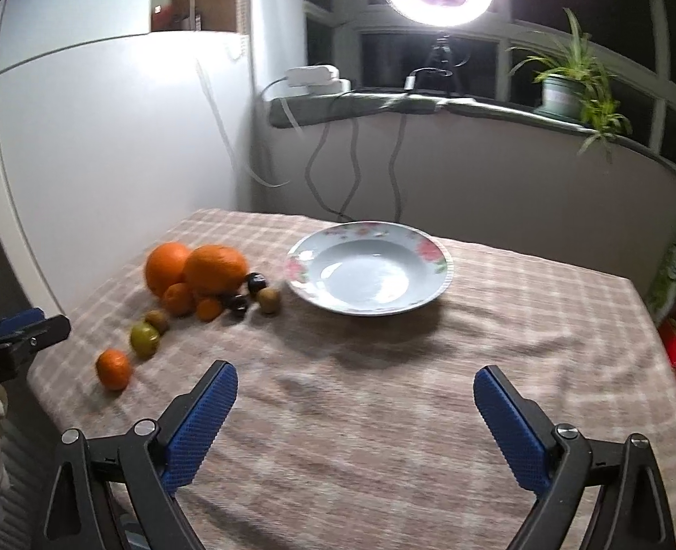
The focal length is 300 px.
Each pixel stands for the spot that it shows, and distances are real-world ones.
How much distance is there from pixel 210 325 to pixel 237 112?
0.575 m

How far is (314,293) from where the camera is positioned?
292 mm

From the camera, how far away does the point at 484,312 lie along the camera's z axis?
0.288 meters

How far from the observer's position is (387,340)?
26.5cm

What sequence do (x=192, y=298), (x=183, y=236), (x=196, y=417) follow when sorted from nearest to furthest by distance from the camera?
1. (x=196, y=417)
2. (x=192, y=298)
3. (x=183, y=236)

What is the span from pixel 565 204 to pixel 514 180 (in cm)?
14.4

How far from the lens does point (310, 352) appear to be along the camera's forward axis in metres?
0.260

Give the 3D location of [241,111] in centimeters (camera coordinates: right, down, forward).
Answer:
(-24.4, -40.5, 64.3)

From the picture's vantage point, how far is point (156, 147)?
45.1cm

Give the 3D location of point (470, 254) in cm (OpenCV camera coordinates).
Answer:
(17.8, -2.9, 37.9)

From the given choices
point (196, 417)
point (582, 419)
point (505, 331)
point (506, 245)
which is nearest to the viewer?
point (196, 417)

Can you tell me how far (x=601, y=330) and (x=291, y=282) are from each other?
1.156 ft

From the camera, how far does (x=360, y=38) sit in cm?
108.8

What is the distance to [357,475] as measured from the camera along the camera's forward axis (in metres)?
0.164

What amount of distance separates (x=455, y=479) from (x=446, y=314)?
168mm

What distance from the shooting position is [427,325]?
27.6cm

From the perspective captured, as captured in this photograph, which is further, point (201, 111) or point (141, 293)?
point (201, 111)

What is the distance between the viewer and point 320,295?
11.59 inches

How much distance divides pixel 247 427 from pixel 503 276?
1.079 feet

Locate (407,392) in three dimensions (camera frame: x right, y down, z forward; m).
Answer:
(0.053, 0.091, 0.217)

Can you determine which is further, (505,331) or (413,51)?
(413,51)

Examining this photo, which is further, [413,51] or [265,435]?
[413,51]

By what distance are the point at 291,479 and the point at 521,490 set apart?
156mm
